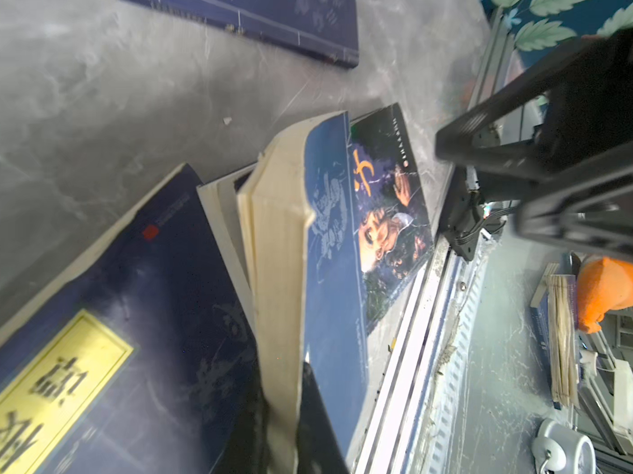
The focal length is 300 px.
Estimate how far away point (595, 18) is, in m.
0.46
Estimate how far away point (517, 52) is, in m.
0.53
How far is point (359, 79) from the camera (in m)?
0.27
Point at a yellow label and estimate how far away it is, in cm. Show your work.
Position in the image: (19, 428)
Endpoints: (5, 388), (60, 440)
Size in pixels = sqrt((60 - 5)^2 + (440 - 388)^2) = 76 px
Real size: about 3.0 cm
Depth = focal length * real size / size in pixels = 300 * 3.0 / 76 = 11.8 cm
